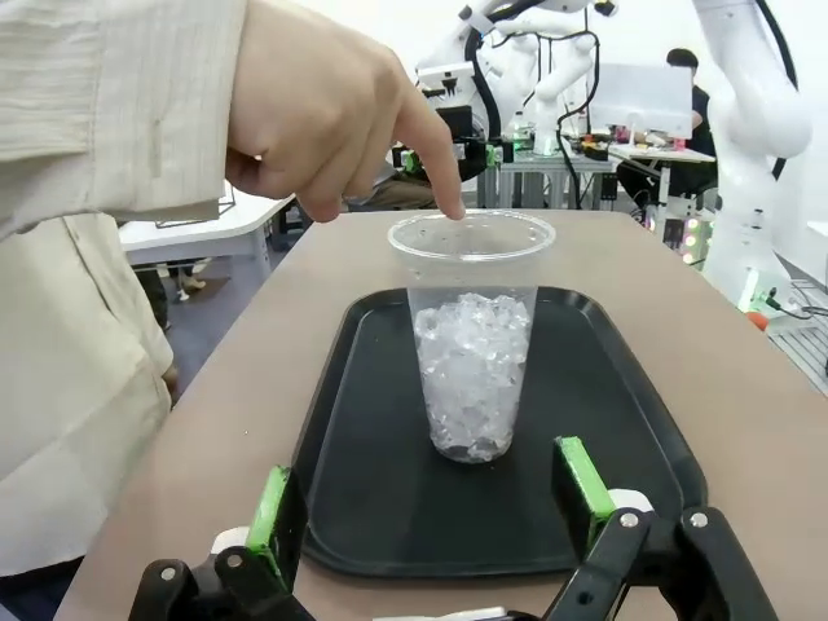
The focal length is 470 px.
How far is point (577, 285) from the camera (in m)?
0.55
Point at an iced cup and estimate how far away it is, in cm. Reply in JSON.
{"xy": [472, 265], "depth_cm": 22.9}
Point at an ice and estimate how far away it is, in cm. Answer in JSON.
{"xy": [472, 339], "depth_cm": 24.7}
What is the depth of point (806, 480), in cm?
25.8
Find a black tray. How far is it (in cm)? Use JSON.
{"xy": [397, 511], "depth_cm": 26.6}
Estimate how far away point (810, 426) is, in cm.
30.6
